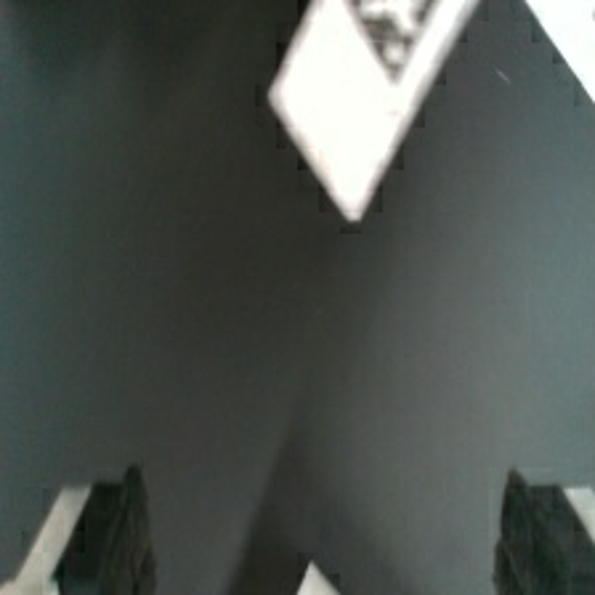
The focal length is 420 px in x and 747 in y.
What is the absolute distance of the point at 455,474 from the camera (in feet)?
0.50

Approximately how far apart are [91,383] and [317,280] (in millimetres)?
83

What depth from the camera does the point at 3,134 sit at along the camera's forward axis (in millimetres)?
141

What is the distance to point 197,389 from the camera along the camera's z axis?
0.15 m

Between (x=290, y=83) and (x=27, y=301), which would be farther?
(x=27, y=301)

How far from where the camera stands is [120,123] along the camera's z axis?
5.55 inches

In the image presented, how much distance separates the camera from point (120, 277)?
0.15 meters

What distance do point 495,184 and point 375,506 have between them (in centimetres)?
7.6

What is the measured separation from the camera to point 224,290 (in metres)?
0.15

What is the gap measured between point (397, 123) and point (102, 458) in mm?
120

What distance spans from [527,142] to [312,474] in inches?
3.88

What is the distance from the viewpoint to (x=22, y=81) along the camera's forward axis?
0.457ft

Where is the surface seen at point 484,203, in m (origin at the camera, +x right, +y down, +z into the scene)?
(0.063, -0.017, 0.145)

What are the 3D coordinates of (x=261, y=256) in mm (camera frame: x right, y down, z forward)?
(-14, -7, 145)

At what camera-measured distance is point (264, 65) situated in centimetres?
14.0

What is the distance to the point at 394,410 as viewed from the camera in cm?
15.1

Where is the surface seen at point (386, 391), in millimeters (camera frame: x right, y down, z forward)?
(30, 20, 150)

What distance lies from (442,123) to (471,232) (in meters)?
0.02

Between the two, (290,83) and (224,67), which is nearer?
(290,83)

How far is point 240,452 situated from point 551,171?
0.398ft
